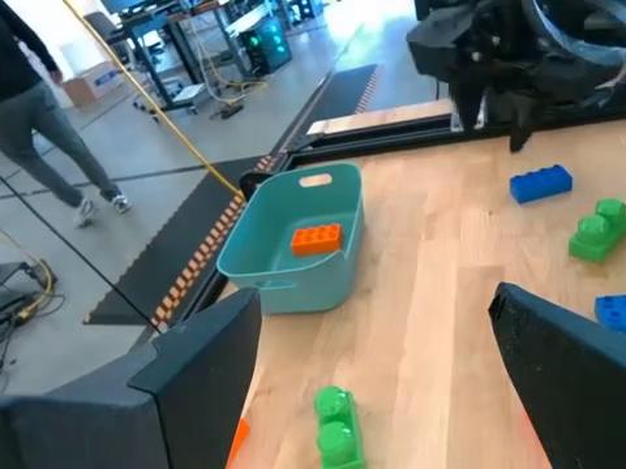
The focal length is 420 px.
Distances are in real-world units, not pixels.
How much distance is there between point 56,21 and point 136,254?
15.027ft

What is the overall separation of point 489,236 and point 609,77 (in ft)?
0.735

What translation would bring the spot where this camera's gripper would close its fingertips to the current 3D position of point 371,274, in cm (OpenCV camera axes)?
(5.2, 2.7, 38.7)

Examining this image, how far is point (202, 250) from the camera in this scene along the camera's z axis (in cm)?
230.1

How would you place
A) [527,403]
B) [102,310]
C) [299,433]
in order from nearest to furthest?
[527,403] < [299,433] < [102,310]

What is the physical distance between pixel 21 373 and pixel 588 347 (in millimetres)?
2506

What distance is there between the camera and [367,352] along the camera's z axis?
410 mm

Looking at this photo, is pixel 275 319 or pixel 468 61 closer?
pixel 468 61

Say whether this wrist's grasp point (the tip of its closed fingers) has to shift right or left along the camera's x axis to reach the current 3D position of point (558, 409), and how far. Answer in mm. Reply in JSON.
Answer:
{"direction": "right", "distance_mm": 30}

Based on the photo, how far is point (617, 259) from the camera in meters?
0.392

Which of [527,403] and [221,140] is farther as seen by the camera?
[221,140]

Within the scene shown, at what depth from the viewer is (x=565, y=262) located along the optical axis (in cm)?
41.3

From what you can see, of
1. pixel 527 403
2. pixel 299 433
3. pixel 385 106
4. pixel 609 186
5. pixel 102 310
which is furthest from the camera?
pixel 385 106

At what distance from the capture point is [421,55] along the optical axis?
1.083 ft

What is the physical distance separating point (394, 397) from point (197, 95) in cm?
487.2

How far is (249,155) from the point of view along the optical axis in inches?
125.34

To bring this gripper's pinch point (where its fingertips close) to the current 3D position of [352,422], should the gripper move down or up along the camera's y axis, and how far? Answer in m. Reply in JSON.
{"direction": "down", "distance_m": 0.131}

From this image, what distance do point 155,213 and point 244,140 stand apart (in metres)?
0.982

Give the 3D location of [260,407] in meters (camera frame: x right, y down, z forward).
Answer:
(-0.050, 0.164, 0.402)

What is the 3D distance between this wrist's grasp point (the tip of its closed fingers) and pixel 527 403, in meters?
0.040

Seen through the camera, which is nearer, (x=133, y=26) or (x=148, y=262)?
(x=148, y=262)

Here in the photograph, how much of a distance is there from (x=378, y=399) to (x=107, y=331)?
6.610 feet

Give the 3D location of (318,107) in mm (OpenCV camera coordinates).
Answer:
(53, -1054, 3513)

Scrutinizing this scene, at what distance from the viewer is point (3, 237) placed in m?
3.328

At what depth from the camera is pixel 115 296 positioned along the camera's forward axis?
2285 mm

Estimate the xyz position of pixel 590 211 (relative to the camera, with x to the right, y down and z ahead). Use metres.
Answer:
(0.310, -0.026, 0.453)

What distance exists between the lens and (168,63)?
5416mm
